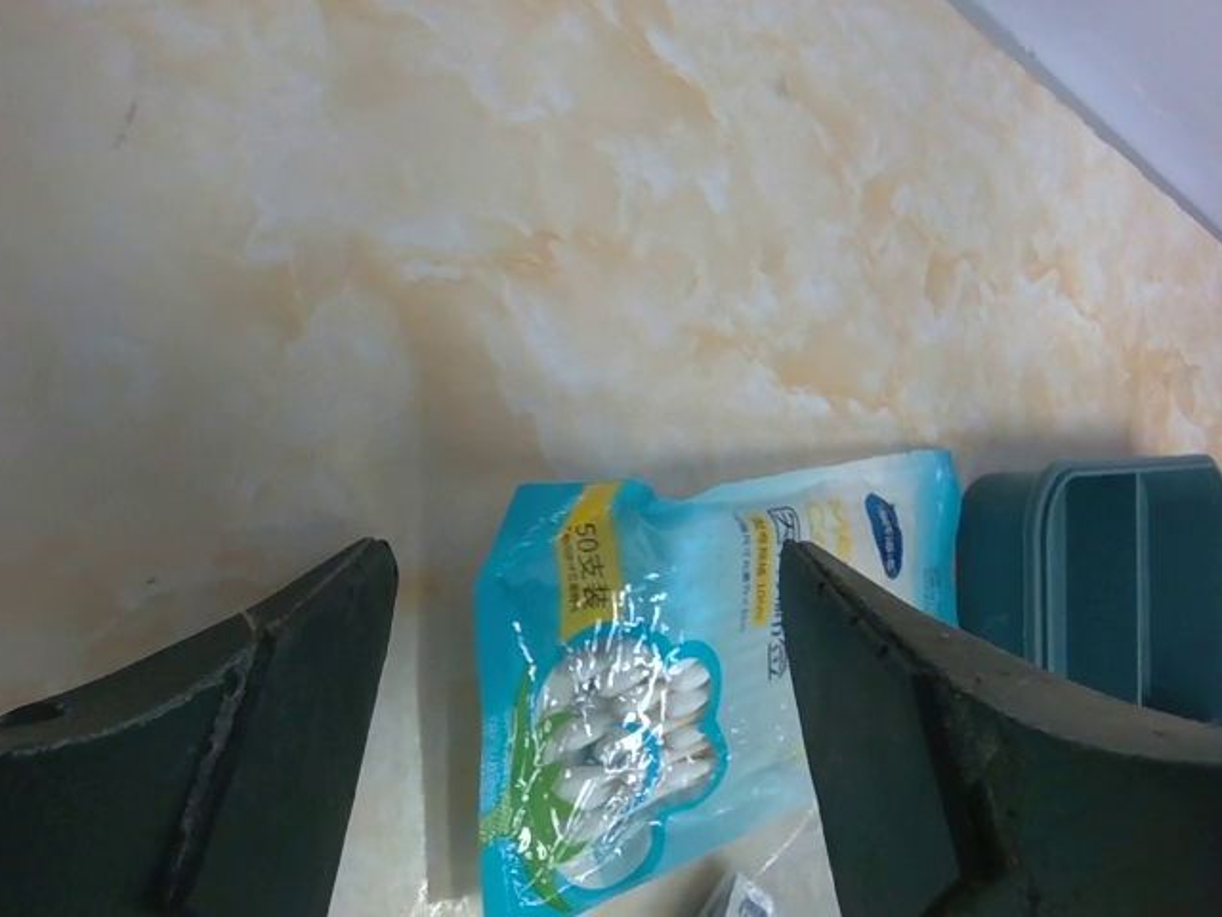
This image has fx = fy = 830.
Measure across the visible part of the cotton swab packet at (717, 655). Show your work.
Physical size ≈ 8.2 cm
Edge pixels: (704, 494), (733, 837)
Size in pixels = √((733 - 704)² + (837 - 494)²) = 344 px
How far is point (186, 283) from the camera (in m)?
0.133
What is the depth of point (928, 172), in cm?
25.2
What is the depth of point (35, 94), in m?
0.121
